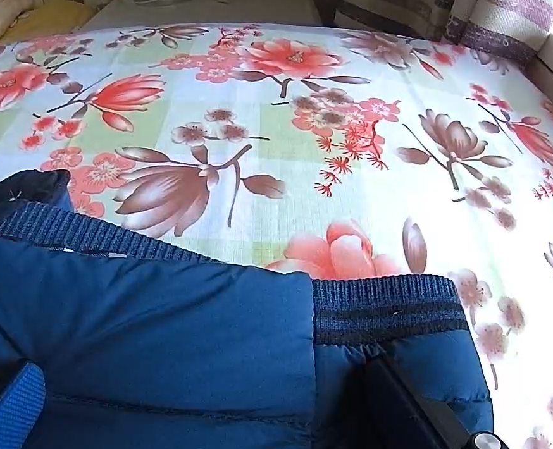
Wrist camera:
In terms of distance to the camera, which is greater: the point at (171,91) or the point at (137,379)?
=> point at (171,91)
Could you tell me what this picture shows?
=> A dark blue padded garment with ribbed edges lies on a pale cloth printed with red and brown flowers.
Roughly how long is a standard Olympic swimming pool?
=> An Olympic swimming pool is 50 metres long.
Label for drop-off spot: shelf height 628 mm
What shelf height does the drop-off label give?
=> The label gives a shelf height of 628 mm.
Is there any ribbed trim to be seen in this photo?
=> Yes, there is ribbed trim in view.
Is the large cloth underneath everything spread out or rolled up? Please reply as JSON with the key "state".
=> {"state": "spread out"}
